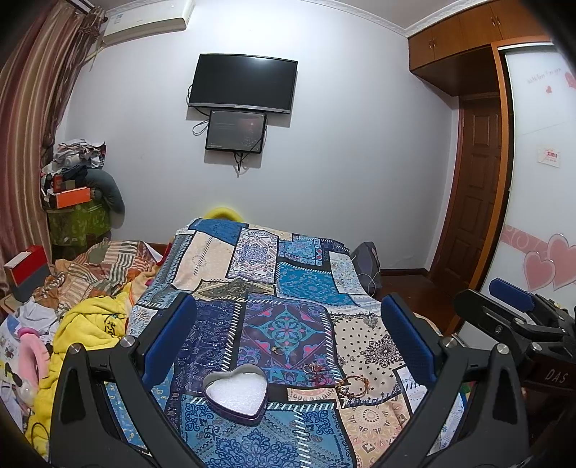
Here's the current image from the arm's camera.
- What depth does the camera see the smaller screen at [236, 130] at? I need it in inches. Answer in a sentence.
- Looking through the camera, the smaller screen at [236, 130] is about 53.4 in away.
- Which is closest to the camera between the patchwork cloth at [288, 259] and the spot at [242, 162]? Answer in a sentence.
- Checking the patchwork cloth at [288, 259] against the spot at [242, 162], the one with less depth is the patchwork cloth at [288, 259].
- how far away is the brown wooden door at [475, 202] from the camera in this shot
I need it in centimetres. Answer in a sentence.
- From the lens, the brown wooden door at [475, 202] is about 145.1 cm away.
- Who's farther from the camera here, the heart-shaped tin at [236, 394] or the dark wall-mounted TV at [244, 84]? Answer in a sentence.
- From the camera's viewpoint, the farther of the heart-shaped tin at [236, 394] and the dark wall-mounted TV at [244, 84] is the dark wall-mounted TV.
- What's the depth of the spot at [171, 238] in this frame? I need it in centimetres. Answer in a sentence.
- The distance from the camera to the spot at [171, 238] is 158.2 cm.
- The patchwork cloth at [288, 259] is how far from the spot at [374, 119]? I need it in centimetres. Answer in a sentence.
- distance from the spot at [374, 119] to the patchwork cloth at [288, 259] is roughly 141.4 cm
